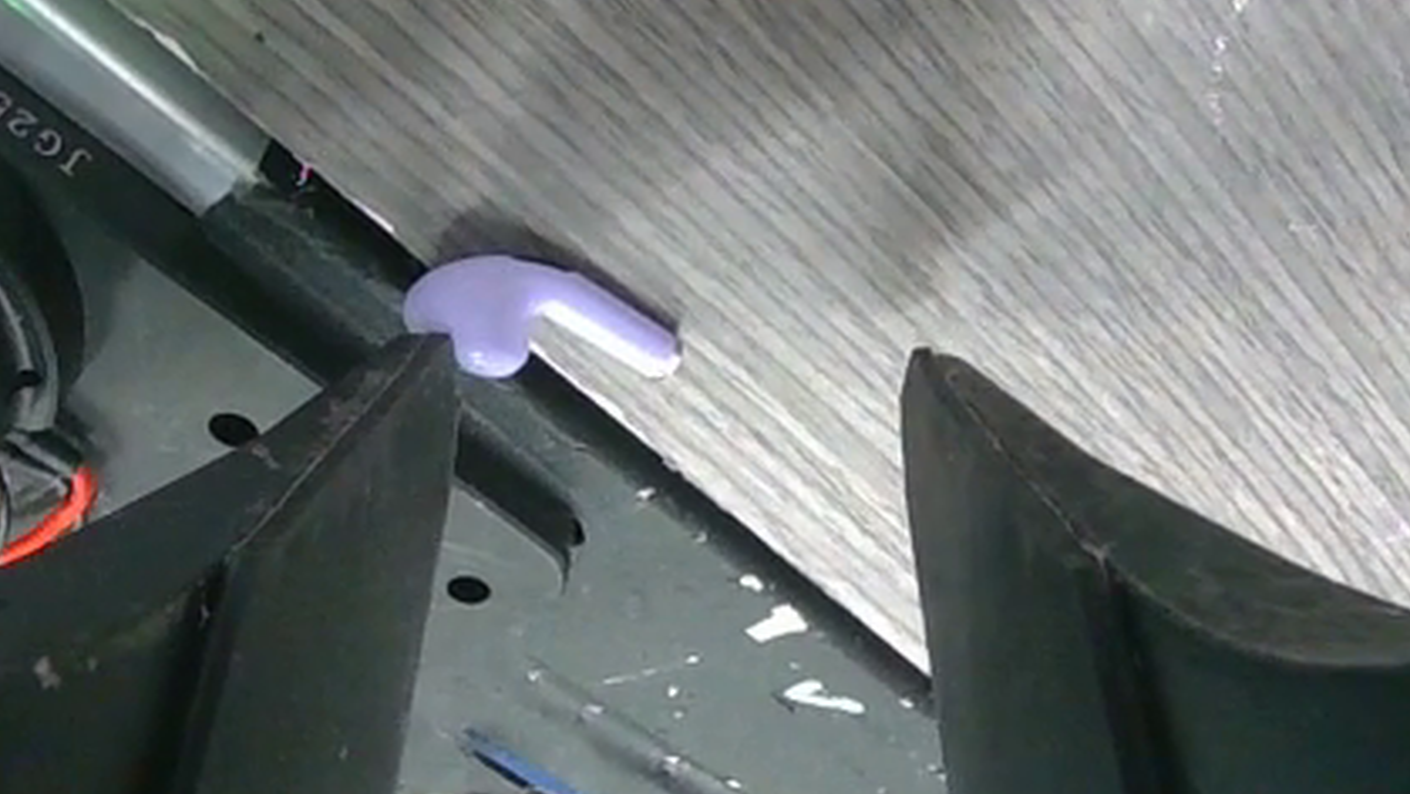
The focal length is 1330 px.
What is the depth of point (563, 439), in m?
0.175
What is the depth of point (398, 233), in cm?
15.6
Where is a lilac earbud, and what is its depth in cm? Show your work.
Location: (482, 304)
Edges: (405, 317), (651, 317)
Apparent span = 651 - 405 = 246 px
True span ≈ 2.9 cm
Distance from the camera = focal length * true span / apparent span = 1330 * 2.9 / 246 = 15.7 cm
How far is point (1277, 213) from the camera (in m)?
0.150
